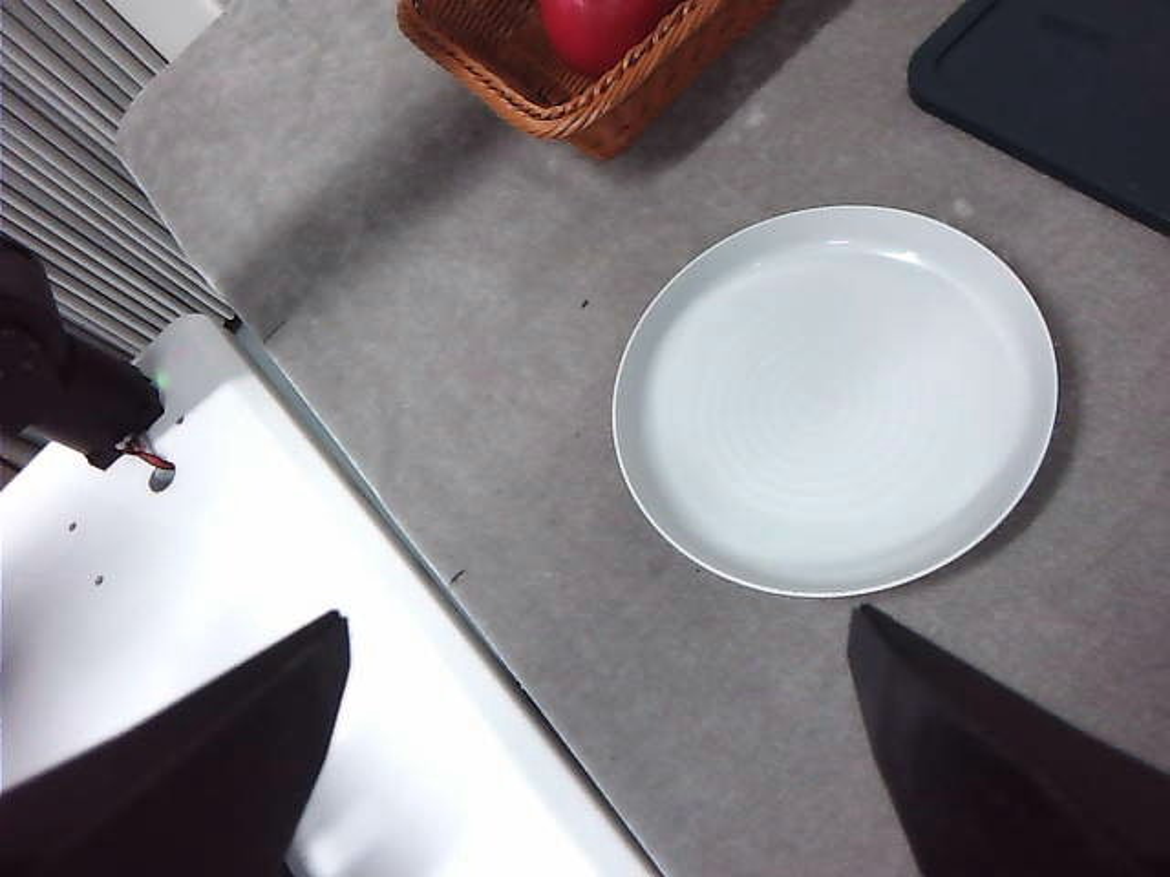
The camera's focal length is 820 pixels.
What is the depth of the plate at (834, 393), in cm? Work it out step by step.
Actual size: about 18.4 cm
Opposite edges: (615, 401), (1055, 401)
Apparent size = 1055 - 615 = 440 px
Depth = focal length * actual size / apparent size = 820 * 18.4 / 440 = 34.3 cm
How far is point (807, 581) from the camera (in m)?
0.337
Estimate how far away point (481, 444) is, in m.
0.433
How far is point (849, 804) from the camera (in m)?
0.309
